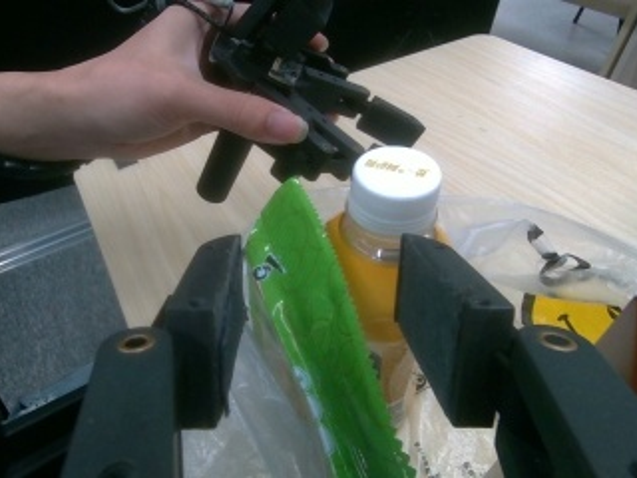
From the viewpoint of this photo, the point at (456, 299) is 7.6 centimeters away.
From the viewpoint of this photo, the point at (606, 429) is 5.4 centimeters away.
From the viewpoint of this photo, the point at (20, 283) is 111.3 centimeters away.
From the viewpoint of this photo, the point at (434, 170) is 14.6 centimeters away.
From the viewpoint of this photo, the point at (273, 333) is 15.1 centimeters away.
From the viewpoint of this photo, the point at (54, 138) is 22.3 centimeters away.
